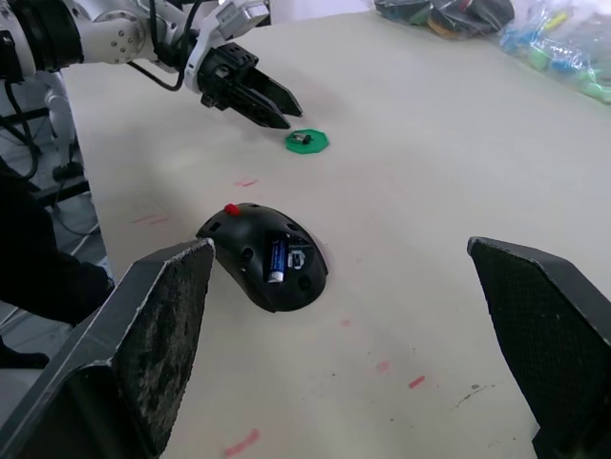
[request] Depth ordering question: pixel x=248, y=152 in front of the blue battery located at x=277, y=259 relative to the camera?
[reply] nope
[request] Which is the far one, pixel x=353, y=175 or pixel x=500, y=286?
[reply] Out of pixel x=353, y=175 and pixel x=500, y=286, the one further from the camera is pixel x=353, y=175.
[request] Quick one: depth of pixel x=302, y=291? (in inches)
[reply] From the lens, pixel x=302, y=291 is about 9.6 in away.
[request] Range to pixel x=355, y=246? (in inches)
[reply] In this image, the depth of pixel x=355, y=246 is roughly 11.4 in.
